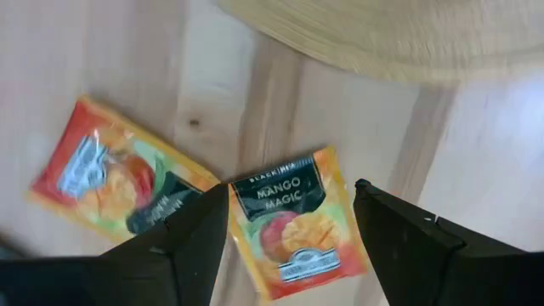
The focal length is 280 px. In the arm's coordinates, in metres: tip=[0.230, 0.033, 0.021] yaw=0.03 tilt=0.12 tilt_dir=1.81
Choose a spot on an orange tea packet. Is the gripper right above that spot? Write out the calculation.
Orange tea packet: at (296, 223)
Spot straight below the gripper: (292, 172)
Offset right in the picture ≈ 0.003 m
Offset up in the picture ≈ -0.027 m
Picture right, in the arm's axes = (cos(yaw), sin(yaw)) = (cos(0.03), sin(0.03)) = (1.000, 0.030)
Picture up, in the arm's axes = (-sin(yaw), cos(yaw)) = (-0.030, 1.000)
Move = offset right * picture right + offset up * picture up = 0.003 * (1.000, 0.030) + (-0.027) * (-0.030, 1.000) = (0.004, -0.027) m
Goal = tip + move = (0.230, 0.033) + (0.004, -0.027) = (0.234, 0.006) m
Length of the move = sqrt(0.004^2 + (-0.027)^2) = 0.027 m
Lined up (within 0.02 m)? 0.027 >= 0.02, so no
